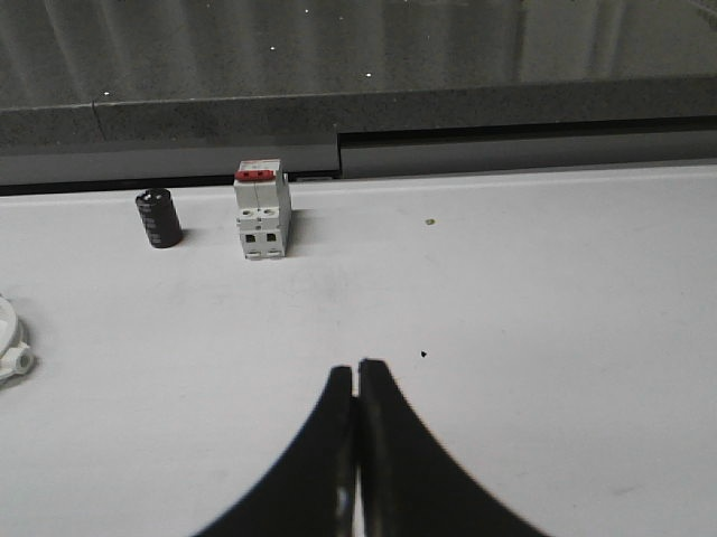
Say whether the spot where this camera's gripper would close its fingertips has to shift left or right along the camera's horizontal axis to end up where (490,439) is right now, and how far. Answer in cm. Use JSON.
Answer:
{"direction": "right", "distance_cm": 7.5}

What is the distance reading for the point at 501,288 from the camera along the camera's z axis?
1.400 ft

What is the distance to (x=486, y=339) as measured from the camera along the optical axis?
1.256 ft

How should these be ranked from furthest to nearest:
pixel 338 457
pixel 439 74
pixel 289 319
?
pixel 439 74, pixel 289 319, pixel 338 457

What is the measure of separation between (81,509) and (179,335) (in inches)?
5.27

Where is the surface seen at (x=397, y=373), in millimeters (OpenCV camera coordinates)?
(28, 78, 363)

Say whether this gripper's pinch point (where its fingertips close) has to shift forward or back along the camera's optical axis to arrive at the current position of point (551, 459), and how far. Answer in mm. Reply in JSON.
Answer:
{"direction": "forward", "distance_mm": 189}

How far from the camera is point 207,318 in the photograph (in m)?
0.42

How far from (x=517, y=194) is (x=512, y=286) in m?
0.14

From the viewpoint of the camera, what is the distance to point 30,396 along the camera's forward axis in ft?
1.20

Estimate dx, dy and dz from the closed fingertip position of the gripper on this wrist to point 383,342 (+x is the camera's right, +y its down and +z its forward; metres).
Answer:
(0.017, 0.029, 0.270)

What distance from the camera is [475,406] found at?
0.34 meters

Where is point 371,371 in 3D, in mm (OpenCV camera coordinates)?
(3, 23, 109)

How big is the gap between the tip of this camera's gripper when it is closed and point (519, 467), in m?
0.22

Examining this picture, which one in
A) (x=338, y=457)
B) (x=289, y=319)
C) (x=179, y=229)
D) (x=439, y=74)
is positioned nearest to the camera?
(x=338, y=457)

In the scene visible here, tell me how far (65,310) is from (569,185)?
0.47 metres

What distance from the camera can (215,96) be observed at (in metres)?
0.53

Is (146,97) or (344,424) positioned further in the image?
(146,97)

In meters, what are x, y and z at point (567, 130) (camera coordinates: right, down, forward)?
(0.216, -0.127, 0.564)

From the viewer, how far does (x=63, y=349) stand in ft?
1.31

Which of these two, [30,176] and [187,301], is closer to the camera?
[187,301]

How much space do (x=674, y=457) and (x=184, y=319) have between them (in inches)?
13.02

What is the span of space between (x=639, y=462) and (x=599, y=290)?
148 millimetres

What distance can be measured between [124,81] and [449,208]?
0.36 meters

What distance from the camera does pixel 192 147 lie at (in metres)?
0.56

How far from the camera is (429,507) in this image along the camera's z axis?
6.5 cm
